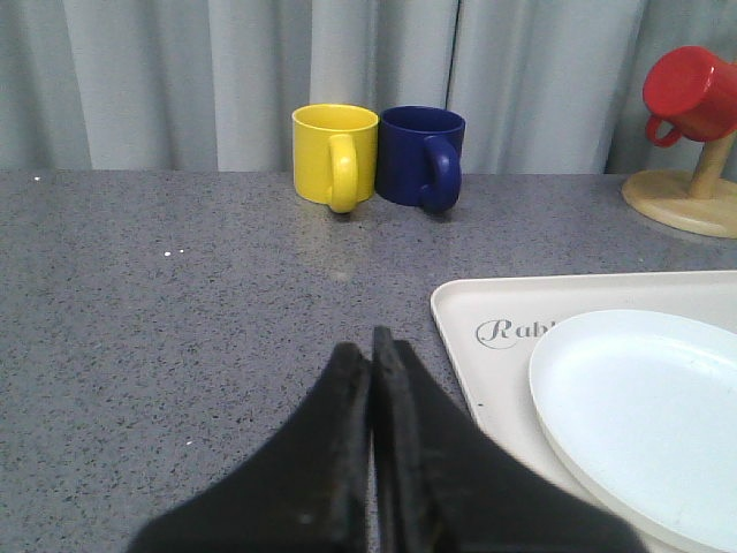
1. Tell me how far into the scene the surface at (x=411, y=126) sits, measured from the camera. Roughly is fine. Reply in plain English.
The surface at (x=411, y=126) appears at a camera distance of 24 inches.
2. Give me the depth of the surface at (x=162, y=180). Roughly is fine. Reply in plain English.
In this image, the depth of the surface at (x=162, y=180) is roughly 24 inches.
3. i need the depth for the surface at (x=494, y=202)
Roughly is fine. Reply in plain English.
The distance from the camera to the surface at (x=494, y=202) is 24 inches.
